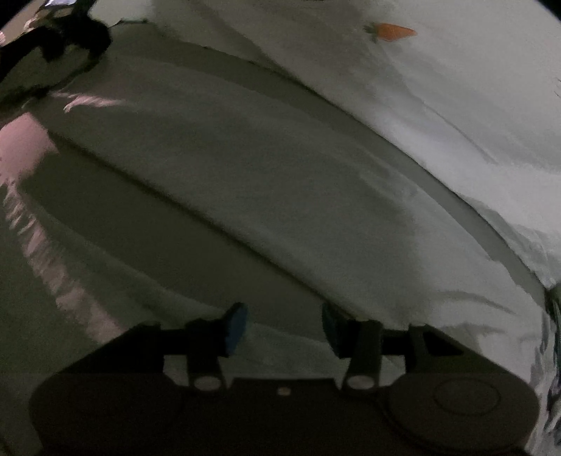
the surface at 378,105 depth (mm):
350
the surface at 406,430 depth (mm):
37
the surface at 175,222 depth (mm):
197
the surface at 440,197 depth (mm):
352
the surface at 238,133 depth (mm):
267
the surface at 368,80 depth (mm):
328
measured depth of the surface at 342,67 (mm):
330
